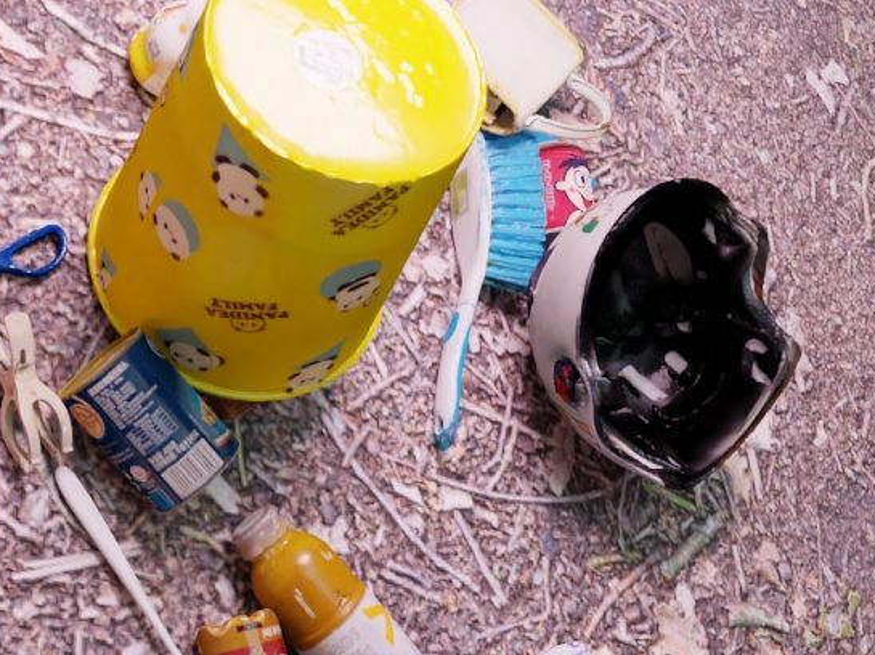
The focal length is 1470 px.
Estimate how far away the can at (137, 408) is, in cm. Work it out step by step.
Edge pixels: (92, 358), (205, 485)
Actual size parallel to the image plane ≈ 11.7 cm
Size in the image = √((205 - 92)² + (485 - 358)²) = 170 px
Distance from the camera = focal length × actual size / size in the image = 1470 × 11.7 / 170 = 101.2 cm
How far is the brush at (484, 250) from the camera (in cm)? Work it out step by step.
Edge pixels: (476, 136), (452, 445)
Actual size parallel to the image plane ≈ 26.8 cm
Size in the image = √((476 - 452)² + (445 - 136)²) = 310 px
Distance from the camera = focal length × actual size / size in the image = 1470 × 26.8 / 310 = 127.1 cm
